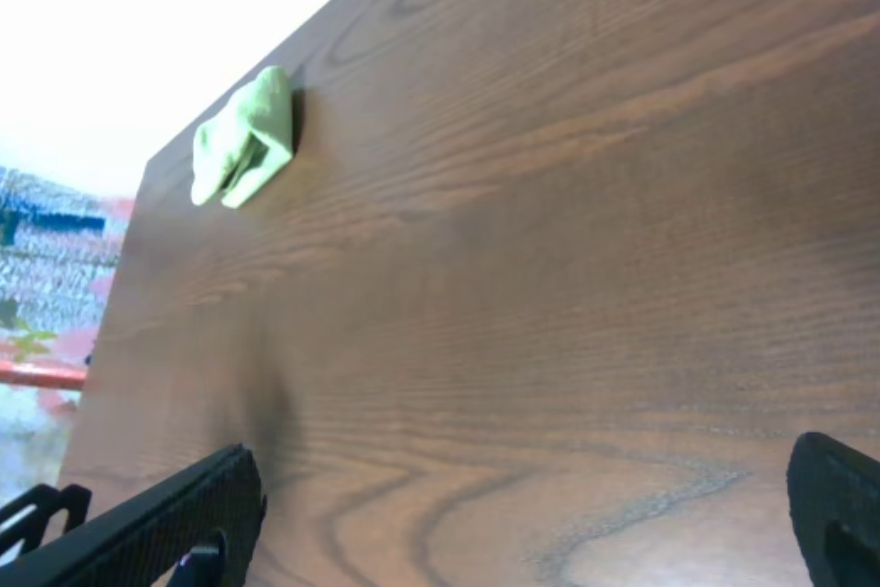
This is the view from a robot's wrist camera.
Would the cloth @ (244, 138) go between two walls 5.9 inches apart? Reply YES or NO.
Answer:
YES
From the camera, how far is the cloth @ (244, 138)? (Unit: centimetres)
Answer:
Approx. 55.2 centimetres
